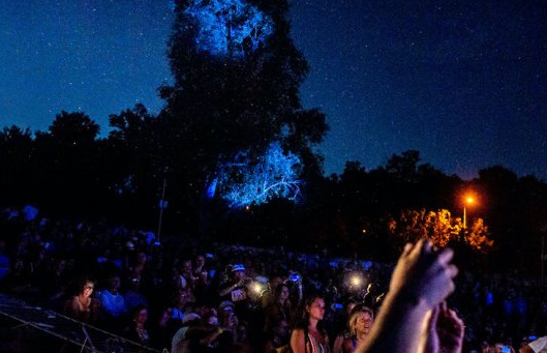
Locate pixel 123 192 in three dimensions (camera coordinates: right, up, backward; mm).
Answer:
(-9629, -1047, -42598)

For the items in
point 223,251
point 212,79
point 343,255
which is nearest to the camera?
point 223,251

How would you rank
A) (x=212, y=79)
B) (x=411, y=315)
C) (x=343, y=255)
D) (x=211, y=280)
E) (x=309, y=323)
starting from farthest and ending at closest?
(x=343, y=255)
(x=212, y=79)
(x=211, y=280)
(x=309, y=323)
(x=411, y=315)

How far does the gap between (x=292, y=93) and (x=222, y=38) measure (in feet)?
14.3

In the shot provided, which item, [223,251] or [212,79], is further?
[212,79]

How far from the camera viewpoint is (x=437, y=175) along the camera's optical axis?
55.7 metres

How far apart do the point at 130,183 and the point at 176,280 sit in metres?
30.7

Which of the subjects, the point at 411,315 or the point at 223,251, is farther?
the point at 223,251

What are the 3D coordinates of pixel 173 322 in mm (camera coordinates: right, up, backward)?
(-1665, -2461, -10810)

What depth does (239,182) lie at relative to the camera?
31773 millimetres

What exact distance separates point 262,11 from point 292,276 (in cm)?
1995

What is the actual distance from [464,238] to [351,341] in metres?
38.1

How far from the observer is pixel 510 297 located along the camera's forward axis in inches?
934

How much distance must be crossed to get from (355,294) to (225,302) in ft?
31.7

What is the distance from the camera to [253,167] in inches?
1255

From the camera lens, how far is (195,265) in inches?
585

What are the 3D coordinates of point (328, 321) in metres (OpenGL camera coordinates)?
(1.26, -3.32, -14.26)

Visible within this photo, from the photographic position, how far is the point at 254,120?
3145 centimetres

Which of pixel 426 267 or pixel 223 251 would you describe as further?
pixel 223 251

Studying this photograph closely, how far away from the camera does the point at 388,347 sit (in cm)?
123

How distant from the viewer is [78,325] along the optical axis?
918 cm

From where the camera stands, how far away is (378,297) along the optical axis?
5935mm

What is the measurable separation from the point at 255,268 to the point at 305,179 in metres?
15.1
